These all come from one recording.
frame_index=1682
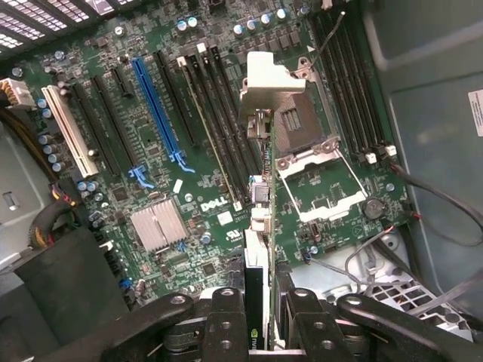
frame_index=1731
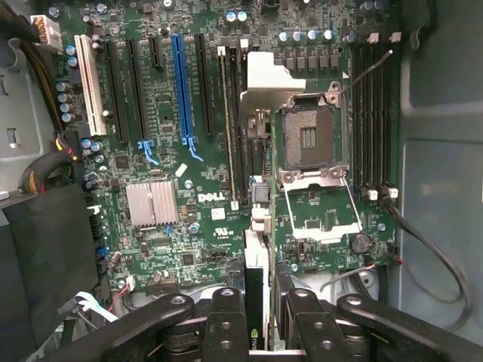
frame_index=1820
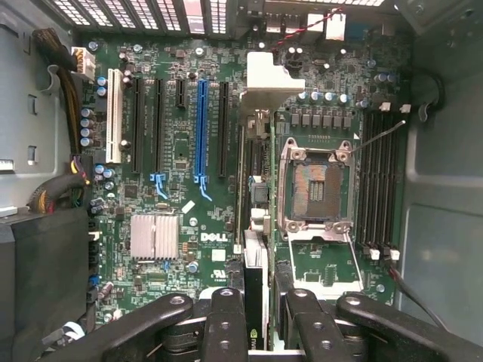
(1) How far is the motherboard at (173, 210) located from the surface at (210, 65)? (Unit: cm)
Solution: 14.5 cm
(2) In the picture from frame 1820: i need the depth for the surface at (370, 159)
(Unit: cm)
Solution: 29.9 cm
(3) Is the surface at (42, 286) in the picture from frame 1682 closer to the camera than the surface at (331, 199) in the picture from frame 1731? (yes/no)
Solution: yes
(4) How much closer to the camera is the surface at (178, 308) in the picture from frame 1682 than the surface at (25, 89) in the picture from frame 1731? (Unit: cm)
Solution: 14.5 cm
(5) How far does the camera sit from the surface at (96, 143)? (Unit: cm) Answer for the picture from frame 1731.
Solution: 27.5 cm
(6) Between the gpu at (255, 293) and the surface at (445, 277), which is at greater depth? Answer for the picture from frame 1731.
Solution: the surface at (445, 277)
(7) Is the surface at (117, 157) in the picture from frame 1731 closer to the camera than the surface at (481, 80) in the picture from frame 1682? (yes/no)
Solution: no
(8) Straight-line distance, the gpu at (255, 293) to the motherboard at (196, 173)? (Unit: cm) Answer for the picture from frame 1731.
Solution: 18.7 cm
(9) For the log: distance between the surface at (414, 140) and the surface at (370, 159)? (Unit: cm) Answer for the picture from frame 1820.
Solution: 4.8 cm
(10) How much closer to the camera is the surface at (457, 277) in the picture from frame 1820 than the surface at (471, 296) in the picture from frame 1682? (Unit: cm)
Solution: 3.6 cm
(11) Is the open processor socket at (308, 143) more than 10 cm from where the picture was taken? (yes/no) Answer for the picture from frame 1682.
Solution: yes
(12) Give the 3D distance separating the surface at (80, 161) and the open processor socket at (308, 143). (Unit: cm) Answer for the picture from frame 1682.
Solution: 21.5 cm
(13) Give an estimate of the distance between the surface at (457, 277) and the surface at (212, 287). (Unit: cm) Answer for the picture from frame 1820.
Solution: 21.1 cm
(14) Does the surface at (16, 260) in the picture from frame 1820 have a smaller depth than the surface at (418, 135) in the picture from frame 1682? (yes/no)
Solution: yes
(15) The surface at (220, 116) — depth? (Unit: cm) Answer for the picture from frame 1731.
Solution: 28.1 cm
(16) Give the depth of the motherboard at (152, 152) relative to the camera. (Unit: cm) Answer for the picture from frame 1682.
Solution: 28.5 cm
